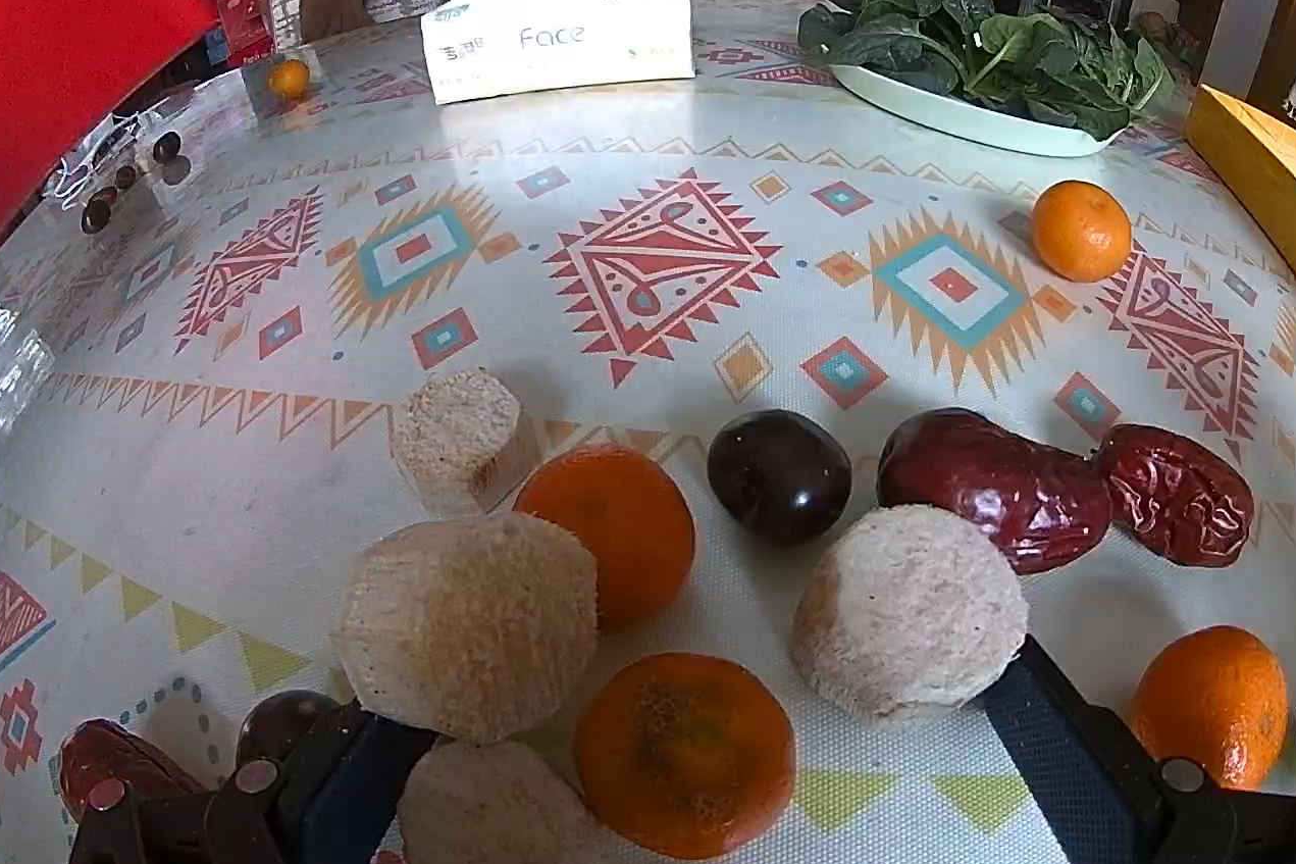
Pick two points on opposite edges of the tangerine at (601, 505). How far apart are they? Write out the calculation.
True span ≈ 3.1 cm
Opposite edges: (564, 453), (670, 602)
Span in the image = √((670 - 564)² + (602 - 453)²) = 183 px
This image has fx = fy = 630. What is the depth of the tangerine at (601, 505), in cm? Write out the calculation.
Depth = focal length · true span / span in the image = 630 · 3.1 / 183 = 10.7 cm
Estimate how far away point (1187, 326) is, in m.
0.177
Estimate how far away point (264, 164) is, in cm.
26.3
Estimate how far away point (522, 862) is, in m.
0.068
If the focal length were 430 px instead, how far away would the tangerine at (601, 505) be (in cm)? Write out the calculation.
Depth = focal length · true span / span in the image = 430 · 3.1 / 183 = 7.3 cm
